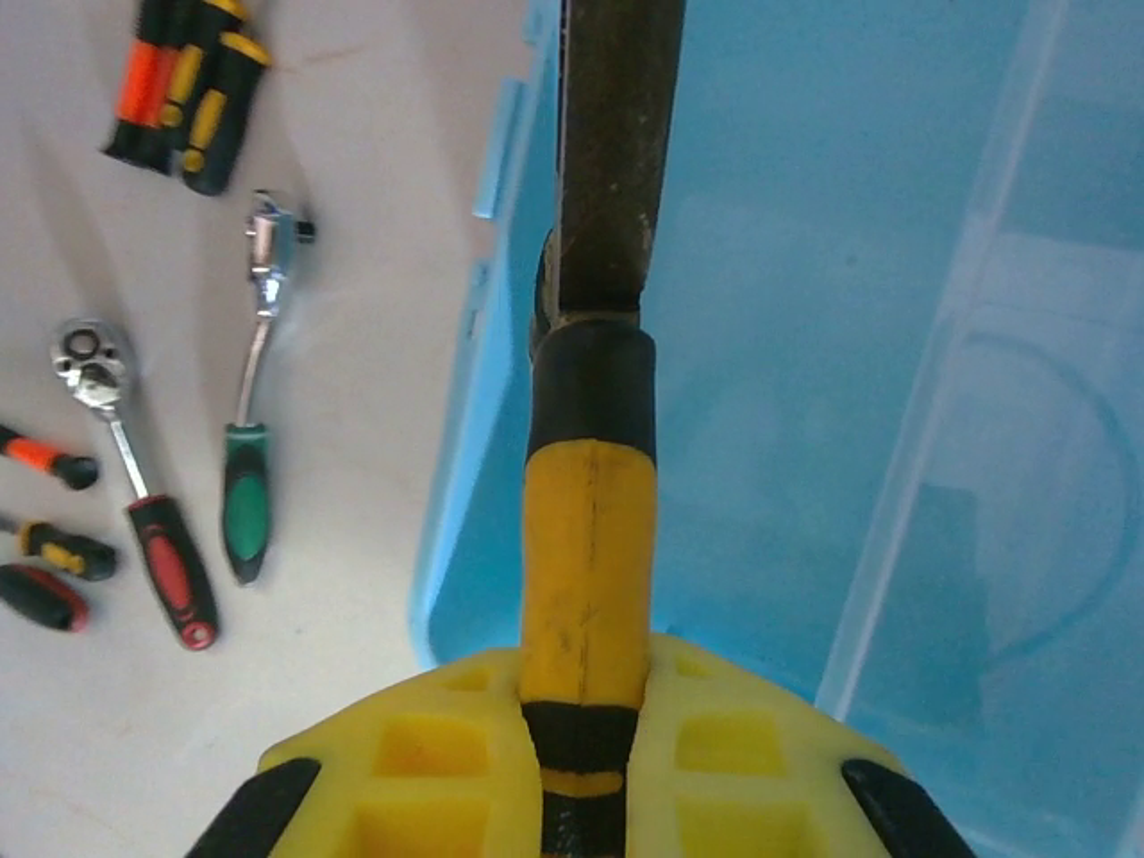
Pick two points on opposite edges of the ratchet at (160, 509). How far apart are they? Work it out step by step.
True size ≈ 14.8 cm
Edge pixels: (74, 320), (217, 634)
Size in the image = √((217 - 74)² + (634 - 320)²) = 345 px
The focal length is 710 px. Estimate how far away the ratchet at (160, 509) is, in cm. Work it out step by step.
Depth = focal length × true size / size in the image = 710 × 14.8 / 345 = 30.5 cm
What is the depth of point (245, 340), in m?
0.285
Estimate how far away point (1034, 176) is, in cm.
18.0
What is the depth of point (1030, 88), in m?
0.179
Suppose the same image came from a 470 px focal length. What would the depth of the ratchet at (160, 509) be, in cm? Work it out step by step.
Depth = focal length × true size / size in the image = 470 × 14.8 / 345 = 20.2 cm
